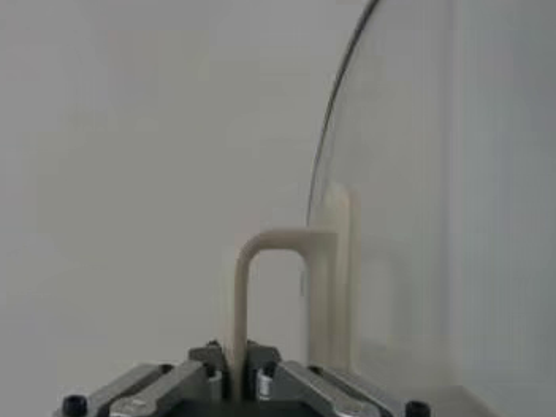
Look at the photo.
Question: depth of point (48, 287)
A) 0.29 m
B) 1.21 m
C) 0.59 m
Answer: C

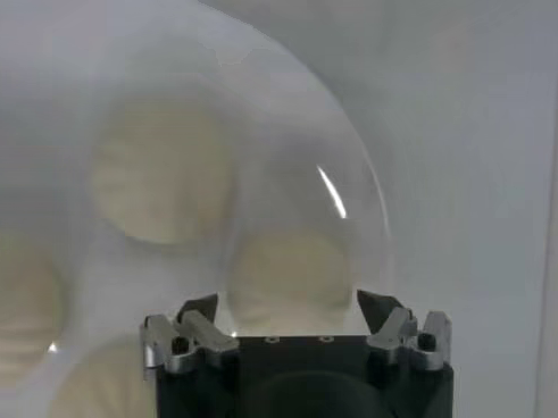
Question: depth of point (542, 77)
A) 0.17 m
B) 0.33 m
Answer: B

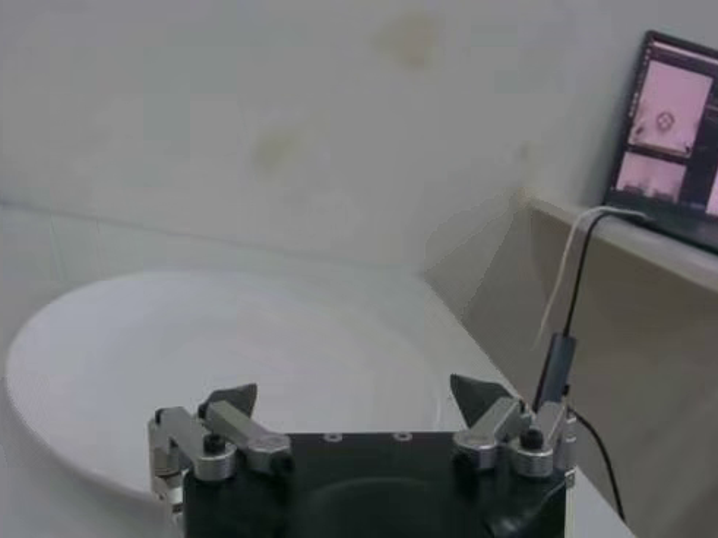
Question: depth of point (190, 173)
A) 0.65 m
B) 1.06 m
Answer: A

